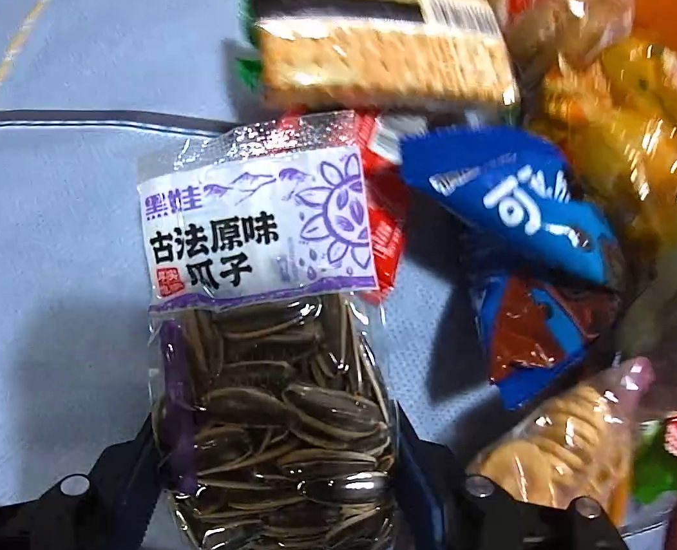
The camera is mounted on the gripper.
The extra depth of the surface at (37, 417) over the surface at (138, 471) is 21mm.
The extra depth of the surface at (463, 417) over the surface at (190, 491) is 49mm.
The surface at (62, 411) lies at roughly 94mm from the camera.
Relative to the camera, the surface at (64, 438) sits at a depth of 93mm.
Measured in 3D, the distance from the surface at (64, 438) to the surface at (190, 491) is 51mm.
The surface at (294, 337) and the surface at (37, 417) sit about 89mm from each other.
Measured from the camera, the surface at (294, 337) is 85mm away.
